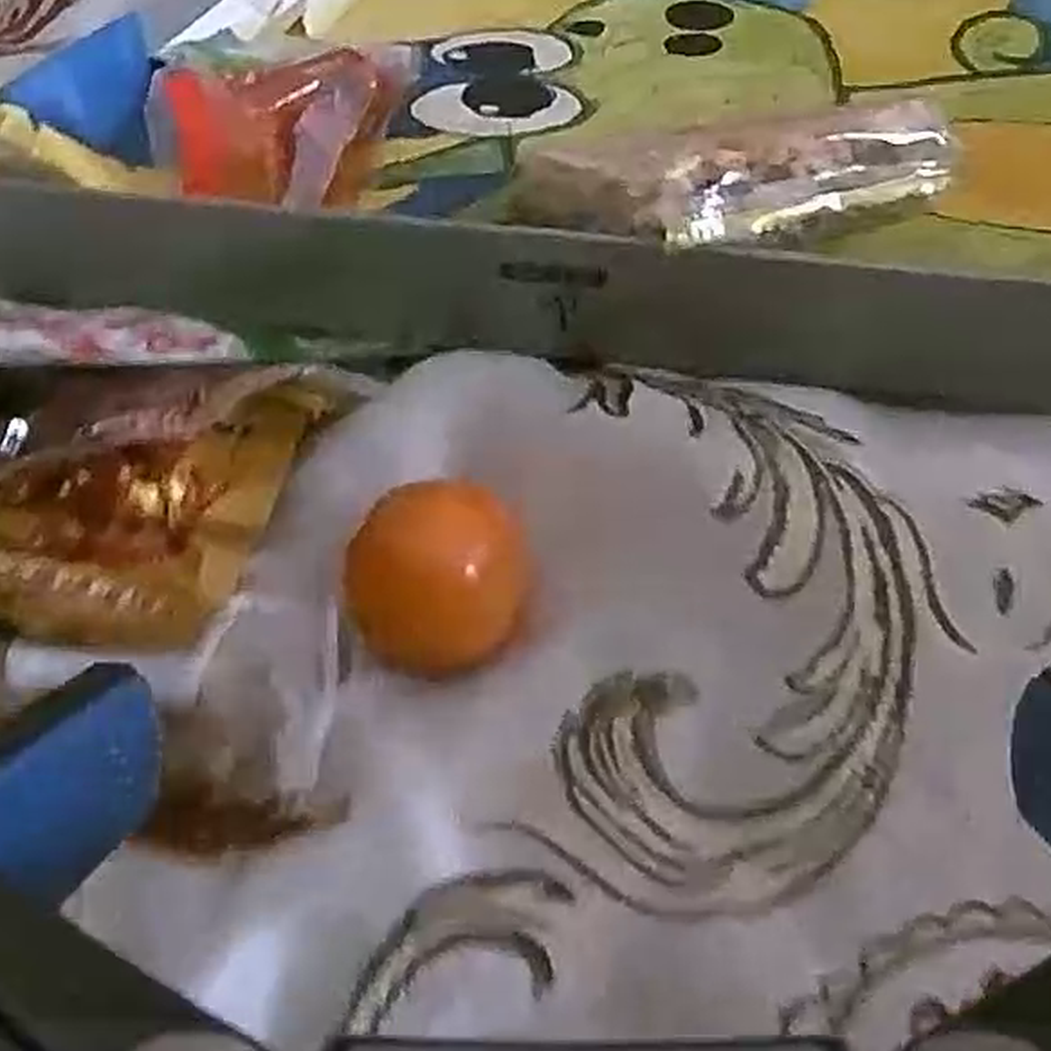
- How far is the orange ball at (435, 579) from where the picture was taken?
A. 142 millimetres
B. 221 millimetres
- B.
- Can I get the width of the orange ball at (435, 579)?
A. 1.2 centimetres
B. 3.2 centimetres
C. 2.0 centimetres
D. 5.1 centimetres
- B.
